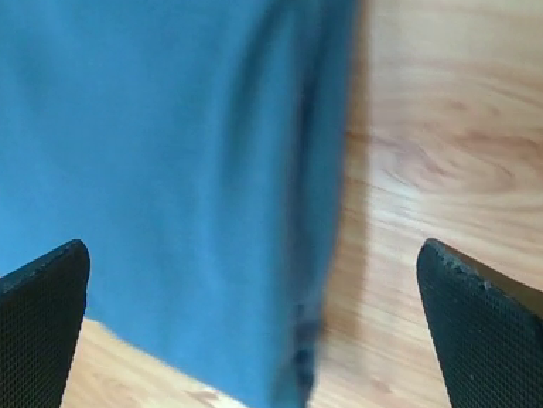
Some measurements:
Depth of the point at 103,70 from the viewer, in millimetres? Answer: 228 mm
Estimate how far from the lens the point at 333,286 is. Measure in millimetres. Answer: 233 mm
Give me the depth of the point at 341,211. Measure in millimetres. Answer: 219 mm
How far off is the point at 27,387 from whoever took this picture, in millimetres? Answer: 110 mm
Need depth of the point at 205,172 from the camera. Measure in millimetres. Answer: 203 mm
